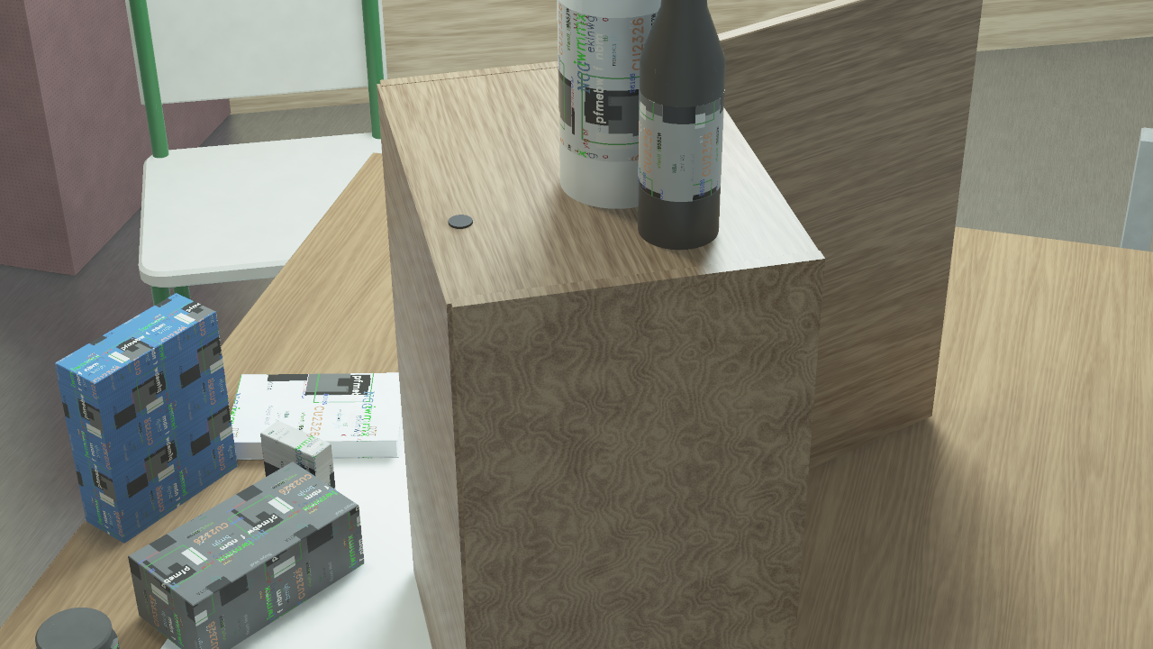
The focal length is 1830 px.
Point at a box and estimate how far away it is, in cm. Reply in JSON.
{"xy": [247, 560], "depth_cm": 175.6}
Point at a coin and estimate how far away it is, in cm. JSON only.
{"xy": [460, 222], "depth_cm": 135.9}
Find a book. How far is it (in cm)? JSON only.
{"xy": [322, 412], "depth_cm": 204.7}
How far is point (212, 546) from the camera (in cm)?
177.3
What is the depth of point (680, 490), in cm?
140.1
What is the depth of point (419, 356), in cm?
150.8
